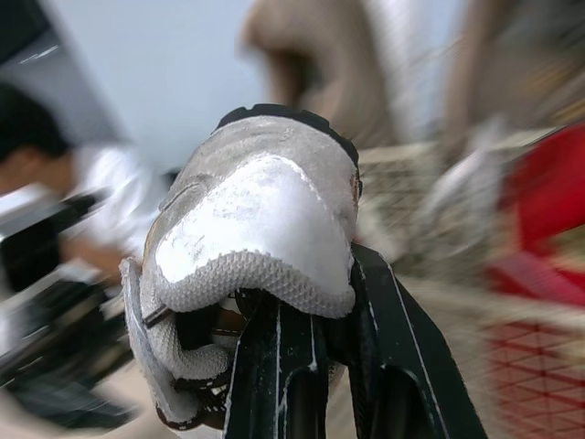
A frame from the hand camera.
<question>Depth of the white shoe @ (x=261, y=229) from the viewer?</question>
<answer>Estimated at 57 millimeters.</answer>
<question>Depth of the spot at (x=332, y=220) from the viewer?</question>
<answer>Estimated at 67 millimeters.</answer>
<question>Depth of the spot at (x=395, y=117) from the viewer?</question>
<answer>Estimated at 236 millimeters.</answer>
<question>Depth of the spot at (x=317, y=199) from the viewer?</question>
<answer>Estimated at 66 millimeters.</answer>
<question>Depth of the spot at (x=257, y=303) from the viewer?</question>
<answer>Estimated at 68 millimeters.</answer>
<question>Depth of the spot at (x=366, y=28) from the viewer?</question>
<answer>Estimated at 224 millimeters.</answer>
